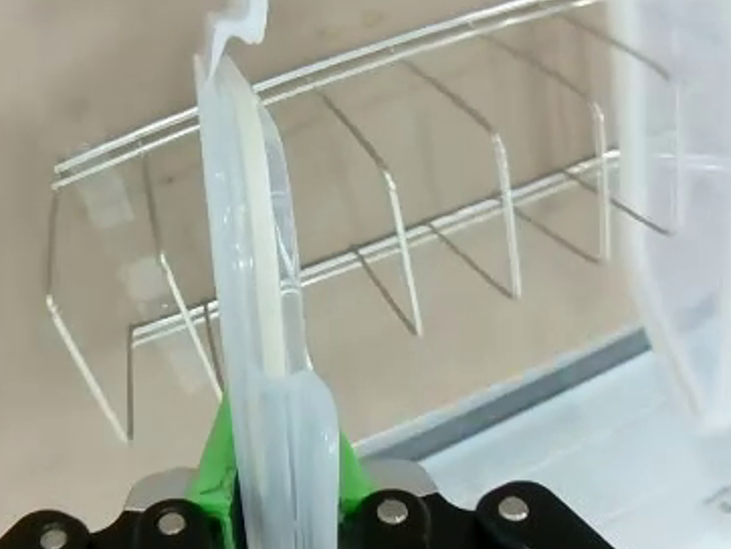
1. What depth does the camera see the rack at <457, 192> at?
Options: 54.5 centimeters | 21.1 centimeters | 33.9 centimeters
33.9 centimeters
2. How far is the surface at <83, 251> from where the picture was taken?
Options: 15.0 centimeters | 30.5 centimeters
30.5 centimeters
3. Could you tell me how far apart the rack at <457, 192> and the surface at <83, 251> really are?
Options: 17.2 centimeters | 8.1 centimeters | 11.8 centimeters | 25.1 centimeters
17.2 centimeters
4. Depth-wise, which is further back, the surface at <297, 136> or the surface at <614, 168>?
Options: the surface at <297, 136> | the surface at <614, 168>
the surface at <614, 168>
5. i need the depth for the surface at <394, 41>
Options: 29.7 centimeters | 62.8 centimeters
29.7 centimeters
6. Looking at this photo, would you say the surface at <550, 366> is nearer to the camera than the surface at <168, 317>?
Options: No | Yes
No
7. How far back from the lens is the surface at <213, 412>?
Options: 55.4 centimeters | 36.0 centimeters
36.0 centimeters
